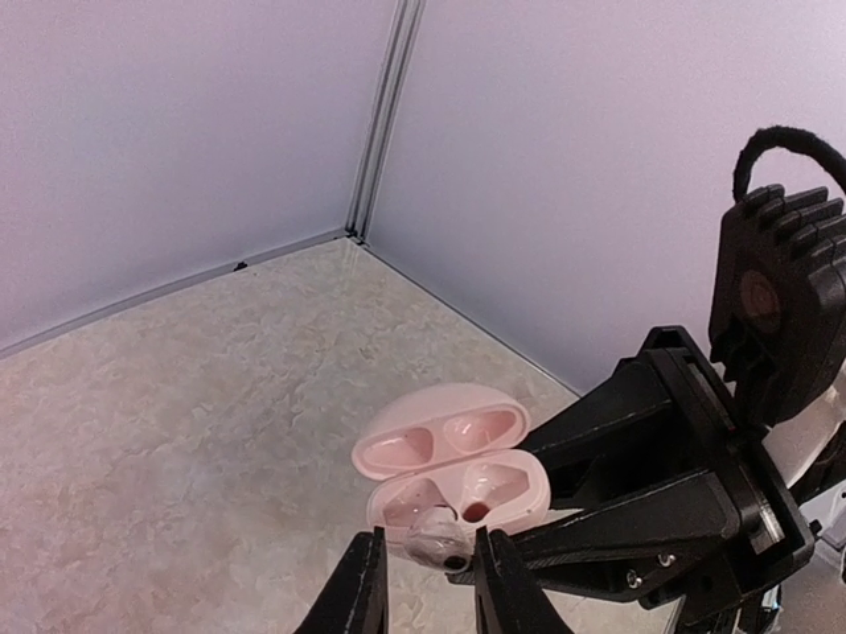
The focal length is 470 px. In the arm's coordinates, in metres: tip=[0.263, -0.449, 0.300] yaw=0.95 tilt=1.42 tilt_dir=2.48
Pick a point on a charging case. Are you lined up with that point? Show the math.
Charging case: at (456, 480)
Going straight down, the gripper lands: below the image
Gap right in the image ≈ 0.008 m
Gap up in the image ≈ 0.022 m
Image right, in the arm's axes = (cos(yaw), sin(yaw)) = (cos(0.95), sin(0.95)) = (0.582, 0.813)
Image up, in the arm's axes = (-sin(yaw), cos(yaw)) = (-0.813, 0.582)
Move = gap right * image right + gap up * image up = 0.008 * (0.582, 0.813) + 0.022 * (-0.813, 0.582) = (-0.013, 0.019) m
Goal = tip + move = (0.263, -0.449) + (-0.013, 0.019) = (0.250, -0.430) m
Distance to move = sqrt((-0.013)^2 + 0.019^2) = 0.023 m
Lined up (within 0.02 m)? 0.023 >= 0.02, so no
